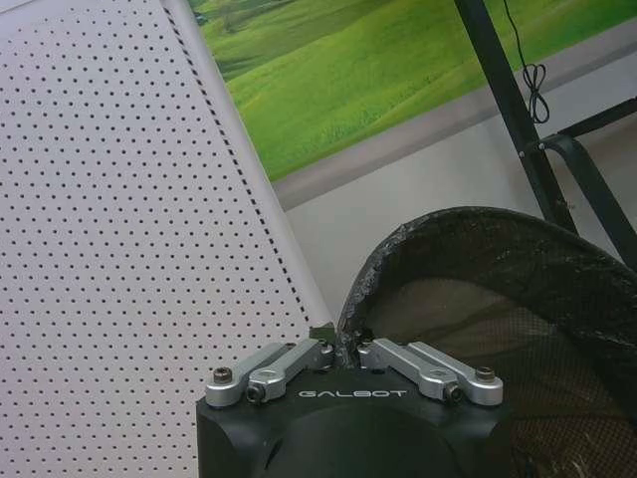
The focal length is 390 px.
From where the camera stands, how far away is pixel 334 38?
101.4cm

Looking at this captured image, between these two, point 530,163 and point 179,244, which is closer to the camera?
point 179,244

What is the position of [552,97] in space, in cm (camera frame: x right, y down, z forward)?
(62.1, -39.3, 103.9)

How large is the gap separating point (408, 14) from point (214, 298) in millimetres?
915

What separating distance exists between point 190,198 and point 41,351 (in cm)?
27.6

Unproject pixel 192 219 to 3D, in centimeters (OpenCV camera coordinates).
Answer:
(-16.4, -3.2, 50.8)

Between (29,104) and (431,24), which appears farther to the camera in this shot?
(431,24)

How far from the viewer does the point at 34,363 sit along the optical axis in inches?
19.90

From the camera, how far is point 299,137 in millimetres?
1019

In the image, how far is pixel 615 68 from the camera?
3.416 feet

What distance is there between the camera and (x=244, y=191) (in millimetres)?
511

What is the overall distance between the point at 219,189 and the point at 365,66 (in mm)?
691

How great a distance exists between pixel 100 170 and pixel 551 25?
3.766ft

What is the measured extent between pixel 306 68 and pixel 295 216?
1.262ft

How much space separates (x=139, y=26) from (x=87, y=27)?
0.213 feet

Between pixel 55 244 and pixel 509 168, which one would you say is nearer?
pixel 55 244

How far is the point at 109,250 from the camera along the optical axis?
50.4 cm

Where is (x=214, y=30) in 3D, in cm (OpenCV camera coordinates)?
(-26.9, -55.0, 100.3)

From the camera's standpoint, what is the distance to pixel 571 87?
1.039 meters

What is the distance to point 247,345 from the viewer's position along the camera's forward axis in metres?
0.522

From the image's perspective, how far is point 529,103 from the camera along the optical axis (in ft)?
3.432
